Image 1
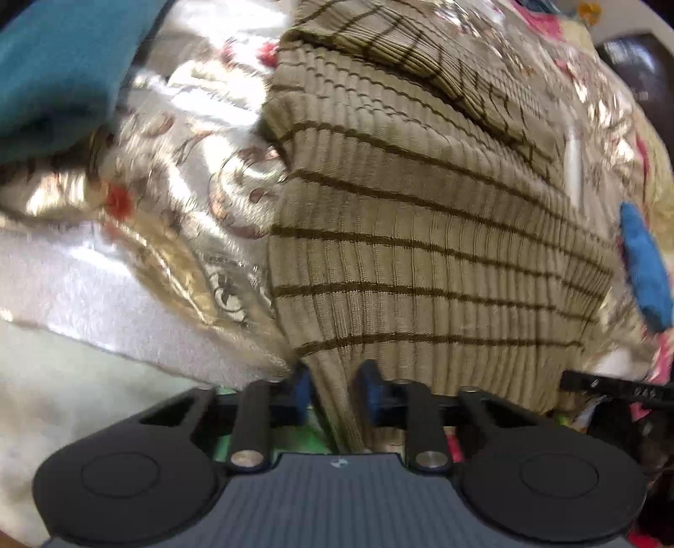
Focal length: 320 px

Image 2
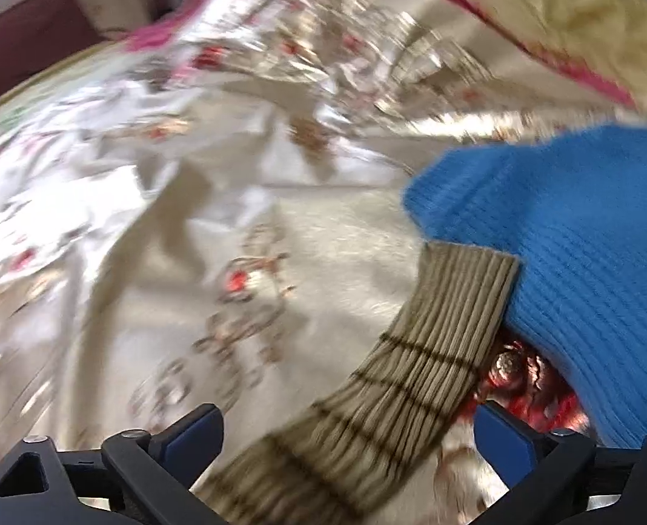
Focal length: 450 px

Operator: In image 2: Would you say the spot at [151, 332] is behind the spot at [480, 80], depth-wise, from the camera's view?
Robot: no
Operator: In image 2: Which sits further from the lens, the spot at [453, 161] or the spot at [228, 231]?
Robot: the spot at [228, 231]
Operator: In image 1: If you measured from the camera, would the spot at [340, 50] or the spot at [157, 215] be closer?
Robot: the spot at [157, 215]
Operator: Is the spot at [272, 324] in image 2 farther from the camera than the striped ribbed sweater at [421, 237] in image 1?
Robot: yes
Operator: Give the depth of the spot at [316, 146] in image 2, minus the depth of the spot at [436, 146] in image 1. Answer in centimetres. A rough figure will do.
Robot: 20 cm
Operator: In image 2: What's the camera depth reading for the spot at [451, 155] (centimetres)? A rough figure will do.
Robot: 25 cm
